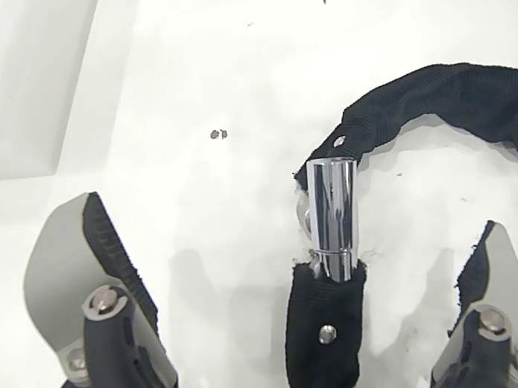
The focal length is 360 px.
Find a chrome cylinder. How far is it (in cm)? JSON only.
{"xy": [332, 219], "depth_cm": 13.0}
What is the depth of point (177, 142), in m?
0.191
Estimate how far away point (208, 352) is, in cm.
15.3
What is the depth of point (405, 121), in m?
0.164
